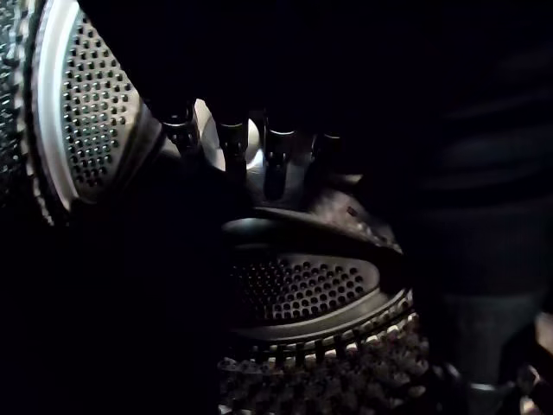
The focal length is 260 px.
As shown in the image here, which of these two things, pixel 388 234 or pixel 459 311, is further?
pixel 388 234

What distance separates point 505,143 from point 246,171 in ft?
0.27

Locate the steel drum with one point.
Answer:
(302, 284)

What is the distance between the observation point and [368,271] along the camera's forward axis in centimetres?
11.5

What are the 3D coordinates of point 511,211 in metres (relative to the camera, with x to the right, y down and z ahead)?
(0.044, -0.001, 0.050)

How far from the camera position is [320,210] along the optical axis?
0.372ft

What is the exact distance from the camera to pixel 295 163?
0.10 meters

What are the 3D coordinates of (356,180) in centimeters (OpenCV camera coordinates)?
(2.0, -1.0, 7.0)

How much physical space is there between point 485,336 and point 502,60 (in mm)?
55

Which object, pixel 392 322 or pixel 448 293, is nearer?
pixel 448 293

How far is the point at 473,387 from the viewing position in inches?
2.39

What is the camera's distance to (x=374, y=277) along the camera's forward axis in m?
0.12

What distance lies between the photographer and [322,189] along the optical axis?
4.20 inches

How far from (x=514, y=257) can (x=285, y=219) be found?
0.262ft

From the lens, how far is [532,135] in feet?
0.15

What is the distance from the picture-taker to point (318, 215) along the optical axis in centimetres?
11.5

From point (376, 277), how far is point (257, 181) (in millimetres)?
67
